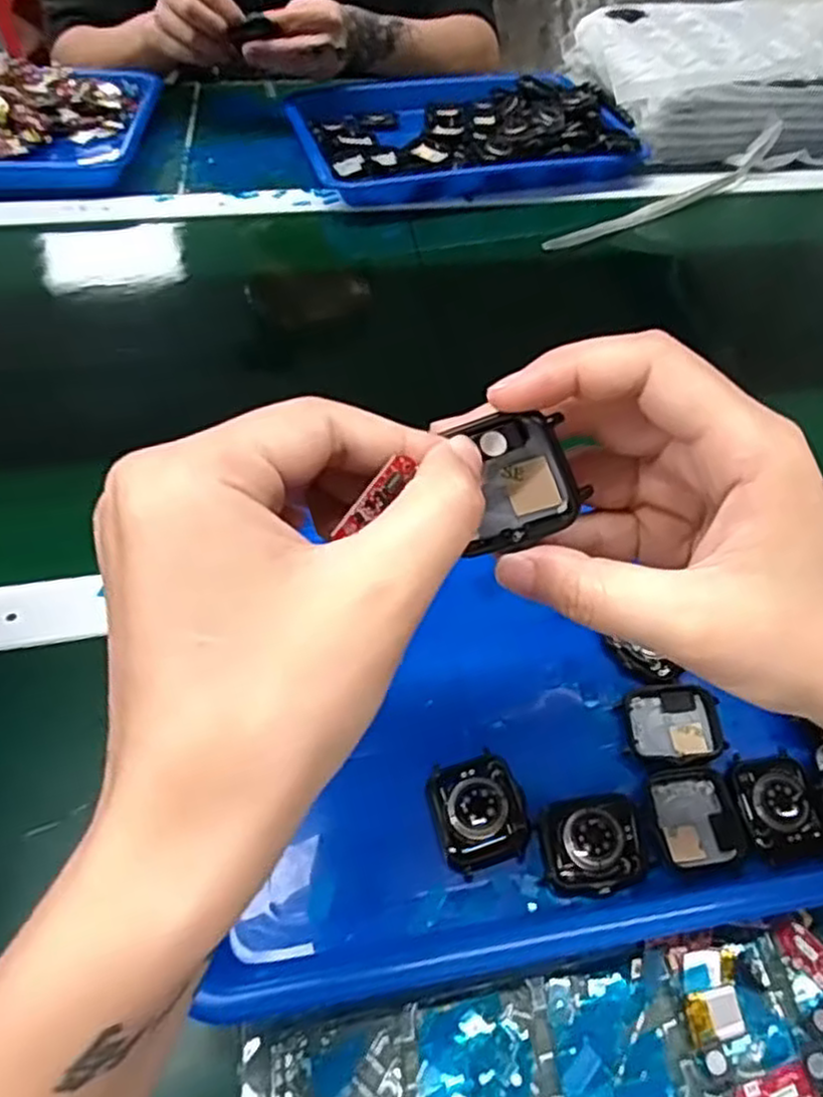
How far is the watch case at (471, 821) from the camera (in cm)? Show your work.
Edges: (463, 761), (498, 864)
Physical size ≈ 4.6 cm
Apparent size = √((498 - 463)² + (864 - 761)²) = 109 px
Focal length ≈ 740 px
Distance = focal length · physical size / apparent size = 740 · 4.6 / 109 = 31.2 cm
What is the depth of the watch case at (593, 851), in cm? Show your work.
Edges: (541, 845), (642, 845)
Physical size ≈ 4.2 cm
Apparent size = 642 - 541 = 101 px
Distance = focal length · physical size / apparent size = 740 · 4.2 / 101 = 30.8 cm
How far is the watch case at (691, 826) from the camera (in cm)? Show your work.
Edges: (680, 770), (710, 869)
Physical size ≈ 4.5 cm
Apparent size = √((710 - 680)² + (869 - 770)²) = 103 px
Distance = focal length · physical size / apparent size = 740 · 4.5 / 103 = 32.3 cm
